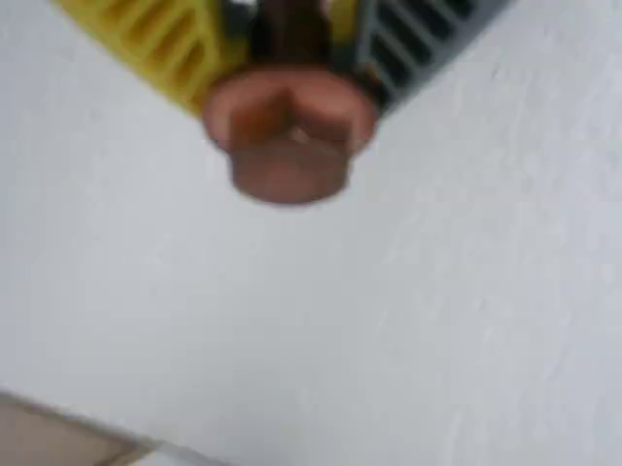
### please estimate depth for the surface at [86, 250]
about 31.6 centimetres

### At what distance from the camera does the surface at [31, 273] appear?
about 30.6 centimetres

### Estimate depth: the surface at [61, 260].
about 31.1 centimetres

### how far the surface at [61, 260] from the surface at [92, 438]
about 12.1 centimetres

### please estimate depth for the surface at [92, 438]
about 28.9 centimetres

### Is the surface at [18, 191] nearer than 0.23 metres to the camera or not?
nope

